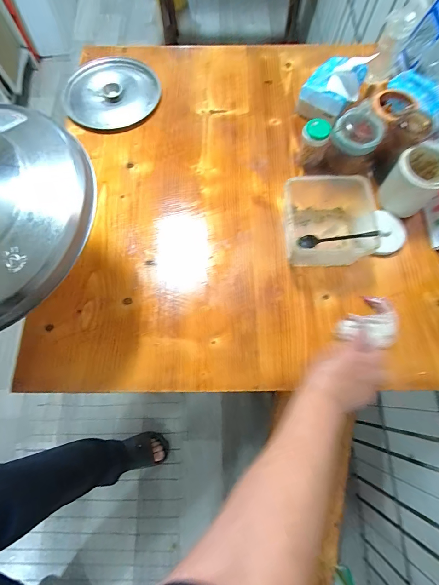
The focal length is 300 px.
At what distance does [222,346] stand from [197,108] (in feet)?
1.713

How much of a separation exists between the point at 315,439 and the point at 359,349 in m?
0.162

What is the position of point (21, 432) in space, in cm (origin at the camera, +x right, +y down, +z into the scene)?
(-69.9, 49.3, 104.8)

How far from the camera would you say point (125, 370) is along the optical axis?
0.469 m

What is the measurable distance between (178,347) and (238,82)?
0.610m

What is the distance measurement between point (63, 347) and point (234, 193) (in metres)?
0.413

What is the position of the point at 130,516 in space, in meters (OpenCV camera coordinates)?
(-0.295, 0.742, 0.984)

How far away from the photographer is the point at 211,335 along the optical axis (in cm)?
49.6

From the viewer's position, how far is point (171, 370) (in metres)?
0.472

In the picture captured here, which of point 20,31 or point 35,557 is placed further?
point 20,31

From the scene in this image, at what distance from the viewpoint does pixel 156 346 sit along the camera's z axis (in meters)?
0.482

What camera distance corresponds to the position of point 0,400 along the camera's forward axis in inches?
42.38

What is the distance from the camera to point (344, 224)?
0.544 metres

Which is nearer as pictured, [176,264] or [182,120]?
[176,264]

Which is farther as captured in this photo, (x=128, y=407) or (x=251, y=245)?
(x=128, y=407)

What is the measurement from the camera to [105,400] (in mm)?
1098

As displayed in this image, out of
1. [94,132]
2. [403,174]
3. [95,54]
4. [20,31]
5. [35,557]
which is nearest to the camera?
[403,174]

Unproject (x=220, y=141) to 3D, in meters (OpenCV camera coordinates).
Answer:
(0.001, -0.320, 0.628)

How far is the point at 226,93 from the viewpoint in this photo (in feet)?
2.180

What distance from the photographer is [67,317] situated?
1.634ft

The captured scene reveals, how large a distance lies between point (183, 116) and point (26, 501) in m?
0.824

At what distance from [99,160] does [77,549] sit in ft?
3.832

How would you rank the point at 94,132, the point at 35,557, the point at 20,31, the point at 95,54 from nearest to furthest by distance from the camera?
the point at 94,132, the point at 95,54, the point at 35,557, the point at 20,31
